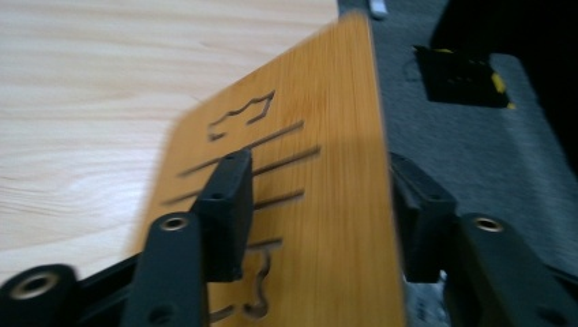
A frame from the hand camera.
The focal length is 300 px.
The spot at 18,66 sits 0.22 m from the camera.
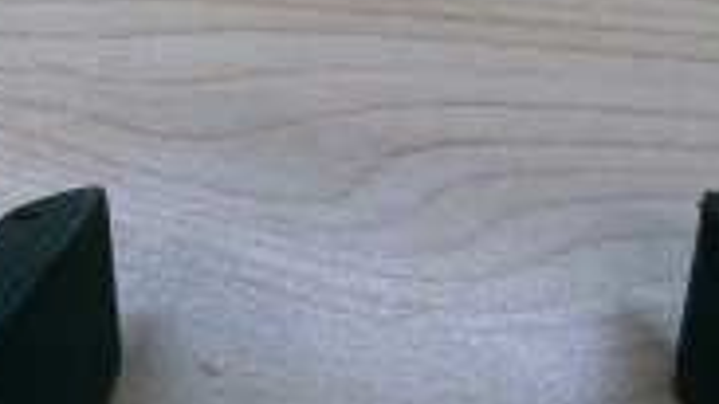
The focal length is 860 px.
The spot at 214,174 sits 0.12 m from the camera.
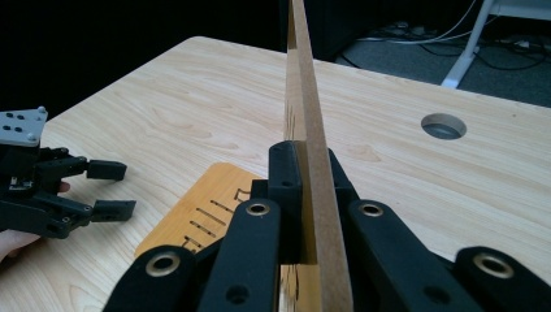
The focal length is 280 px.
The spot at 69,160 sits 0.31 m from the camera.
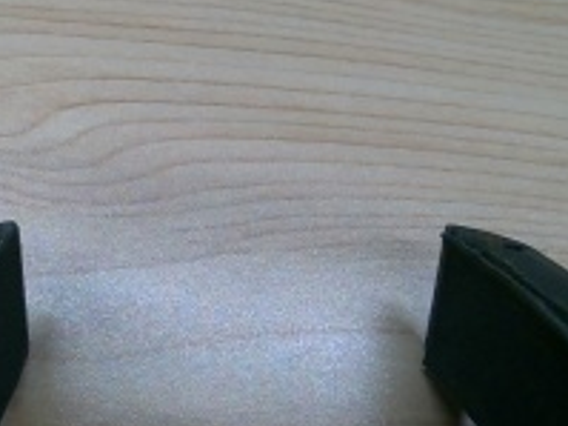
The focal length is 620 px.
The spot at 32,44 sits 0.13 m from the camera.
